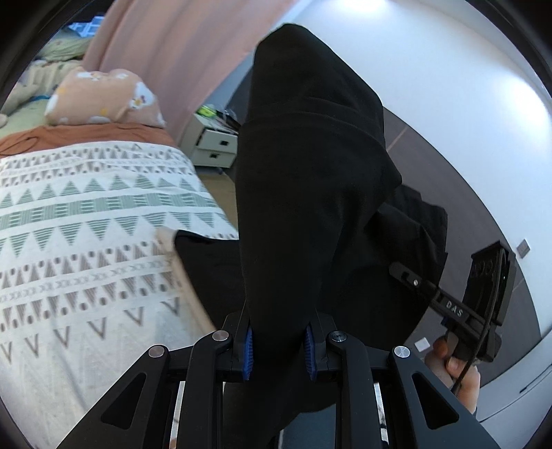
Prompt: Camera distance of the spot at 120,293? Use m. Roughly is fine.
Response: Approximately 0.31 m.

Prompt: If I'm looking through this camera, how far away is the spot at 145,398? Use m. Roughly is fine.
Response: Approximately 0.04 m.

Prompt: What is the distance between the camera and the spot at 426,105? Use m. Roughly is fine.
Response: Approximately 0.78 m.

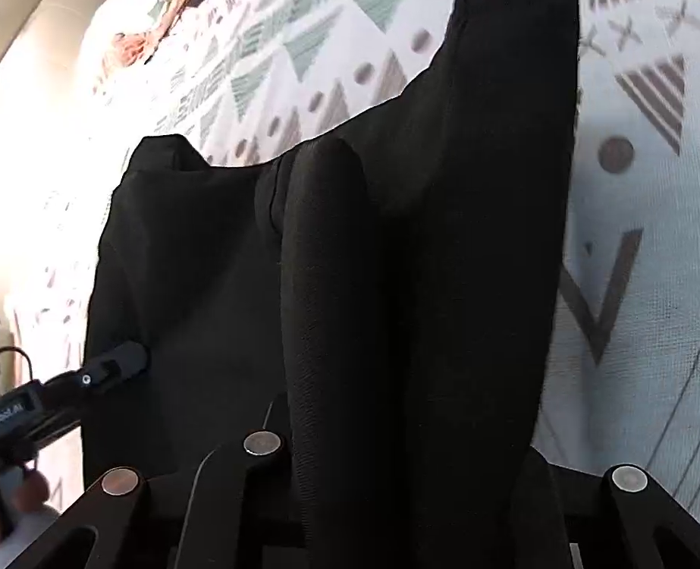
Prompt: Camera distance of the spot at 101,85? Use m. Roughly is fine.
Response: Approximately 0.95 m.

Prompt: If I'm looking through this camera, how far away is the spot at 105,1? Use m. Roughly is fine.
Response: Approximately 1.32 m.

Prompt: What is the distance between the camera and the spot at 585,246? Use m. Roughly is fine.
Response: Approximately 0.13 m.

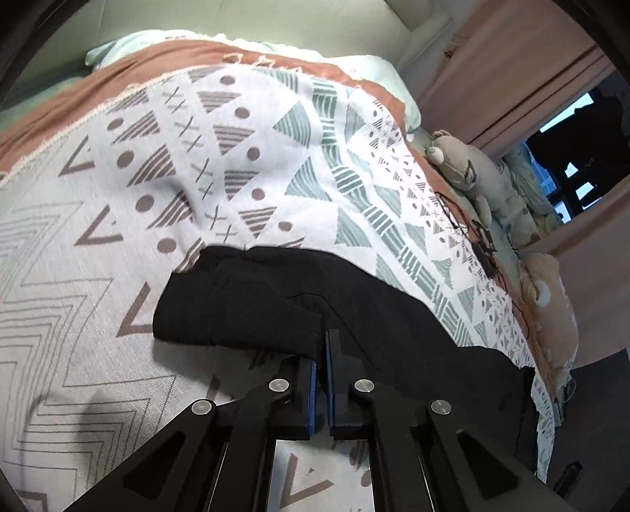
Prompt: Camera distance of the spot at 281,243? Use m. Roughly is fine.
Response: Approximately 0.23 m.

Prompt: If I'm looking through this camera, how far away is the spot at 371,80? Use m. Roughly is fine.
Response: Approximately 0.65 m.

Prompt: What is the distance between the camera and the spot at 410,188? Use m. Roughly is fine.
Response: Approximately 0.48 m.

